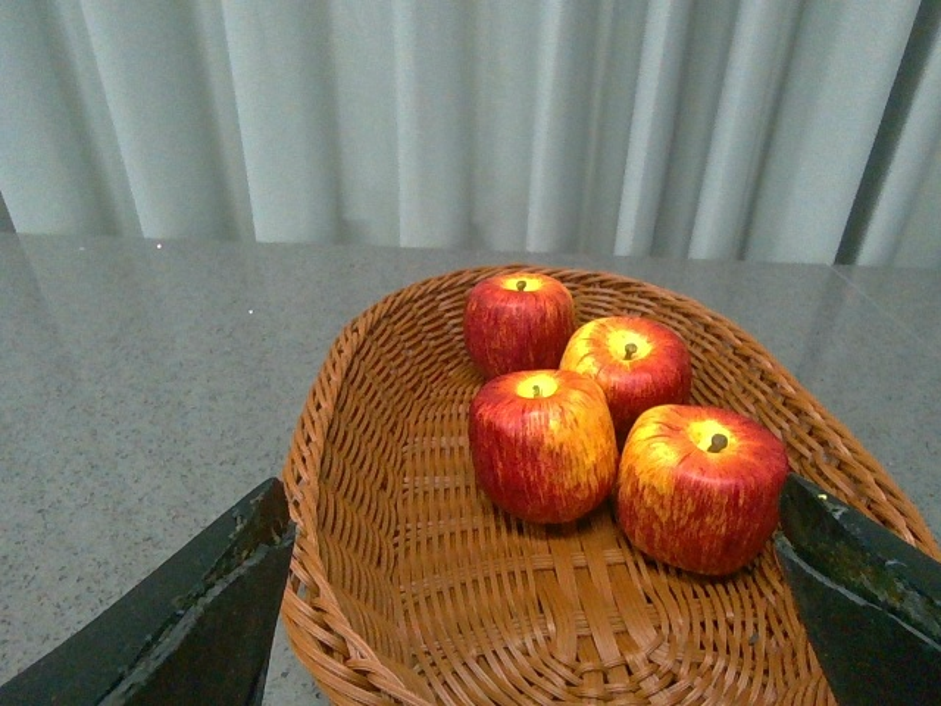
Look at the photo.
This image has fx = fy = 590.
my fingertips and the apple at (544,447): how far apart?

approx. 15.0 cm

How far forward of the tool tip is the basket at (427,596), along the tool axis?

approx. 8.5 cm

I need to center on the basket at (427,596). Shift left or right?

left

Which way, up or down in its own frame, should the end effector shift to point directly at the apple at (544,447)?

down

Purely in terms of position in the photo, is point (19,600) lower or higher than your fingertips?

lower

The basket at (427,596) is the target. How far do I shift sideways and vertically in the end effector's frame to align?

2.7 cm to the left, then 13.7 cm down

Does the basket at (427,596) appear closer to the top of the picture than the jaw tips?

no

